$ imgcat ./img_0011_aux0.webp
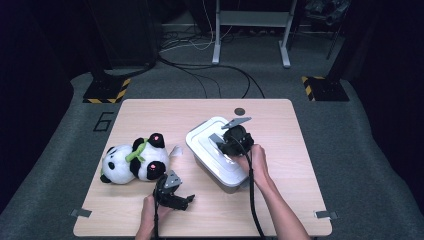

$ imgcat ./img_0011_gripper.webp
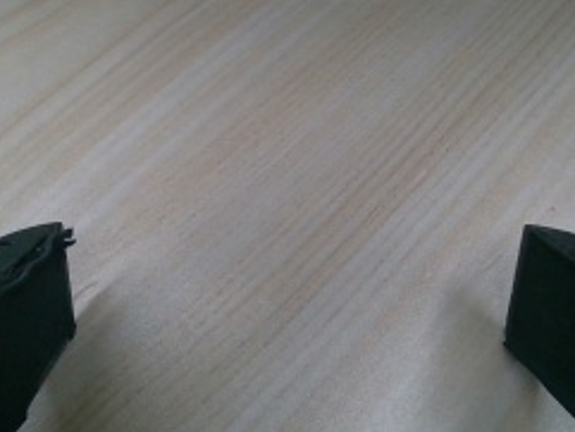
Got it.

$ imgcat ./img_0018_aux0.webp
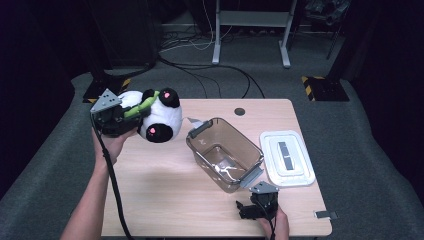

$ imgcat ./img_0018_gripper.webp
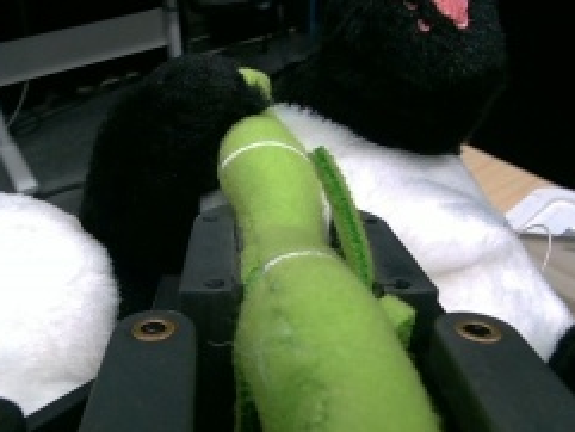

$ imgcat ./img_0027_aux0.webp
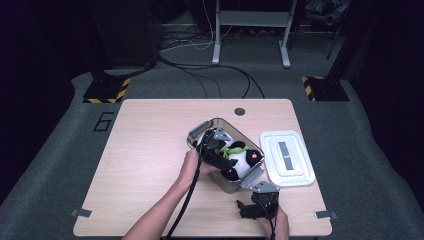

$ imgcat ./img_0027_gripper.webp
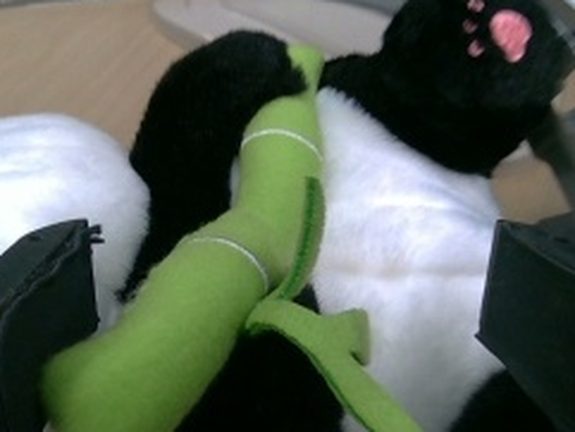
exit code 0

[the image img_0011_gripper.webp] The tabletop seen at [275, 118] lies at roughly 4.9 inches from the camera.
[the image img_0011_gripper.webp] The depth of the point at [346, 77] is 5.2 inches.
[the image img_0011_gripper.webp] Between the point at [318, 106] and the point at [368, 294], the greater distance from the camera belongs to the point at [318, 106].
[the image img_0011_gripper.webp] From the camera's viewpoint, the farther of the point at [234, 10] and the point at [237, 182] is the point at [234, 10].
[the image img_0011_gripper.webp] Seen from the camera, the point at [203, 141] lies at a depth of 4.7 inches.
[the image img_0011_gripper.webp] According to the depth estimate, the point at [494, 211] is 4.6 inches from the camera.
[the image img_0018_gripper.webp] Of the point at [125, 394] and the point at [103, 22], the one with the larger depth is the point at [103, 22].
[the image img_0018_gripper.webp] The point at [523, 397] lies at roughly 2.5 inches from the camera.
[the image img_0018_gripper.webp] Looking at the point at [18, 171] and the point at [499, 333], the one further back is the point at [18, 171].
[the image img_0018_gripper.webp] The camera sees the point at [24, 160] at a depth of 72.8 inches.
